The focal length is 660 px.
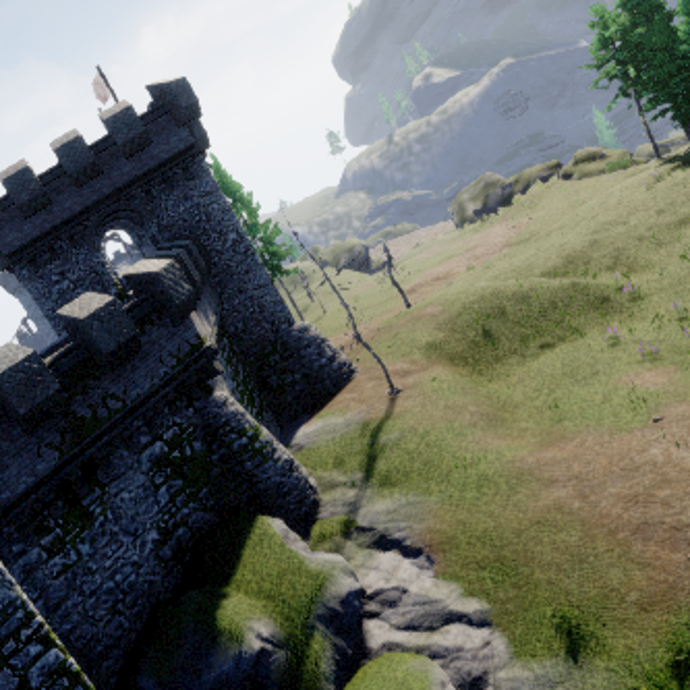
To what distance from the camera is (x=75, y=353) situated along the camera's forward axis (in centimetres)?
1850

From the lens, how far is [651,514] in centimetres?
1712

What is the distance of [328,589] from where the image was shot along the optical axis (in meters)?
17.9

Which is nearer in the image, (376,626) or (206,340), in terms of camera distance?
(376,626)

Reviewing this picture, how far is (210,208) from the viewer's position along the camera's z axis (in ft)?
97.8

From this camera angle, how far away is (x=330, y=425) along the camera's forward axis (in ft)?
89.9

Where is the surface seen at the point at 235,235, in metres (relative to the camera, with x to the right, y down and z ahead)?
(-5.27, -5.10, 30.38)

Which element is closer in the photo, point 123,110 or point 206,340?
point 206,340

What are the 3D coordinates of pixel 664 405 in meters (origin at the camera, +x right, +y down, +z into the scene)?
(8.84, 1.73, 21.18)

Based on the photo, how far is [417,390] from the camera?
2759 cm

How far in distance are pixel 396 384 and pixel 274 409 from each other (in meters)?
6.02

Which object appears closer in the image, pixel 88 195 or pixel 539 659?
pixel 539 659

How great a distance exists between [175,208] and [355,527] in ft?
53.9

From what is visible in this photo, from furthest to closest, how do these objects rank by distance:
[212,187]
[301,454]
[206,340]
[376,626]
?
[212,187] > [301,454] > [206,340] > [376,626]

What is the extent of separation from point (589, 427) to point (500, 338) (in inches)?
372

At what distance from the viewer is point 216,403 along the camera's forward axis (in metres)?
22.0

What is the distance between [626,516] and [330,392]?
51.8ft

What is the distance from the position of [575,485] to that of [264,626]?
9.10 metres

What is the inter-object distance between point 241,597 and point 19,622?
24.2 feet

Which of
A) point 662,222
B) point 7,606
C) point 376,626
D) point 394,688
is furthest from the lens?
point 662,222

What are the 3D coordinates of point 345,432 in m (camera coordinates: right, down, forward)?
(-0.22, 3.40, 26.34)

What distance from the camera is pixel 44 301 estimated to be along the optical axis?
27.7m

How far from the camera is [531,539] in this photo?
18.1m
